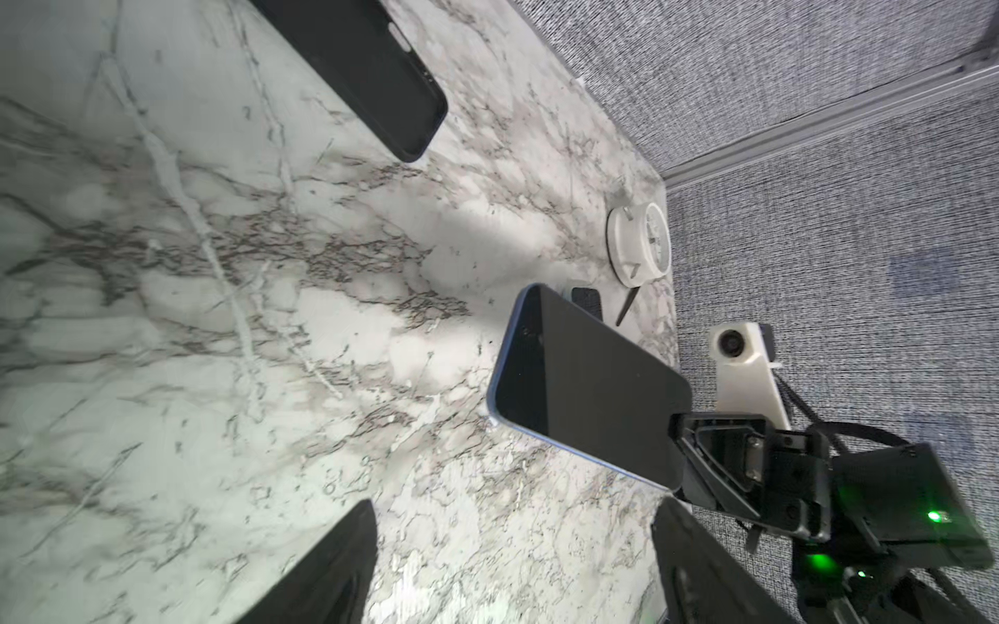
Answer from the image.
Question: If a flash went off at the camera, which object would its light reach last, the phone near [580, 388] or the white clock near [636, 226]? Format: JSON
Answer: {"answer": "the white clock"}

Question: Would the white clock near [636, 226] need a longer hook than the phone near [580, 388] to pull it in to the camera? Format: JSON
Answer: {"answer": "yes"}

